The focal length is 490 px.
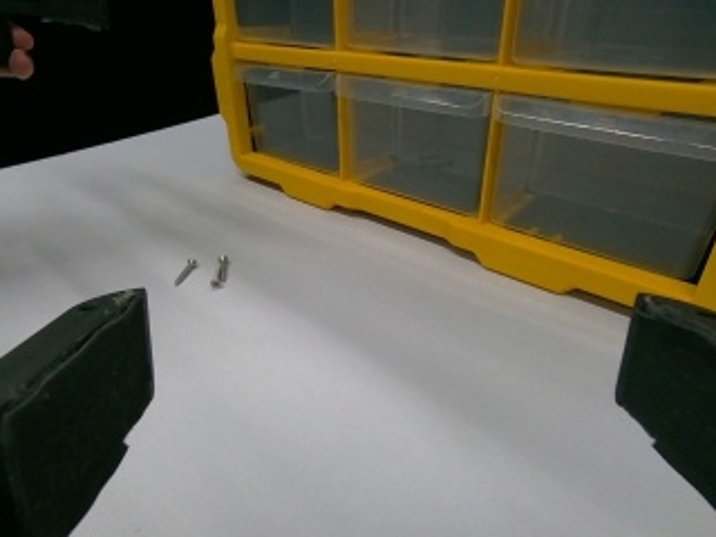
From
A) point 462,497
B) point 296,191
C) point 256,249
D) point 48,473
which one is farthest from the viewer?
point 296,191

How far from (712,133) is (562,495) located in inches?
6.41

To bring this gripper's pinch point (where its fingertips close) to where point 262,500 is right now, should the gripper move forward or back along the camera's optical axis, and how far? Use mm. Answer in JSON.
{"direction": "forward", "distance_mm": 67}

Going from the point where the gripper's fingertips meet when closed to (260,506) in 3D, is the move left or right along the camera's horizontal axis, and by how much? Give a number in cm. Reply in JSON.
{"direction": "left", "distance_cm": 4.0}

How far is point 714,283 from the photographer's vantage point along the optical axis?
23.4cm

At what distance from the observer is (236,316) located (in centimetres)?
27.7

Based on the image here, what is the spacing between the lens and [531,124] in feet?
0.843

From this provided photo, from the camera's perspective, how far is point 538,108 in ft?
0.833

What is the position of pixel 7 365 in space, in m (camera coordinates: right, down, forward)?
(-0.047, 0.013, 0.063)

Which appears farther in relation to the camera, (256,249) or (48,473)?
(256,249)

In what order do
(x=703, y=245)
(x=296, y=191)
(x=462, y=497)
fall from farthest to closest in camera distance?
(x=296, y=191) → (x=703, y=245) → (x=462, y=497)

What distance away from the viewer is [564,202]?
27.6 cm

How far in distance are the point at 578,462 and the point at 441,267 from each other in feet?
0.486

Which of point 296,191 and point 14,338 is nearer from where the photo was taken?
point 14,338

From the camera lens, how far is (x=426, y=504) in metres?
0.177

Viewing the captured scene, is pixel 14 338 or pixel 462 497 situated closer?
pixel 462 497

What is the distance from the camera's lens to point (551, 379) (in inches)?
8.97

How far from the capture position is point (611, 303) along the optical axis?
27.6 cm

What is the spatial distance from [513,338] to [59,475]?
224mm

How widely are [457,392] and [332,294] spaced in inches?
3.99

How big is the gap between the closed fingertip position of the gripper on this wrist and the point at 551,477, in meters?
0.123

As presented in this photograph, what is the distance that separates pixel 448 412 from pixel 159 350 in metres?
0.151

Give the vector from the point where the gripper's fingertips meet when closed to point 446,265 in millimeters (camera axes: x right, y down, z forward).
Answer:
(53, -9, 203)

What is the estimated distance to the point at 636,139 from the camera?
0.227 meters

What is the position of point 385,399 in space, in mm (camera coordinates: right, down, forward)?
(12, 59, 220)

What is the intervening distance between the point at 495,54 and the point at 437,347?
16.1cm

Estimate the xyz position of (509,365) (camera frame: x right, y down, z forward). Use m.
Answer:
(0.072, 0.047, 0.236)
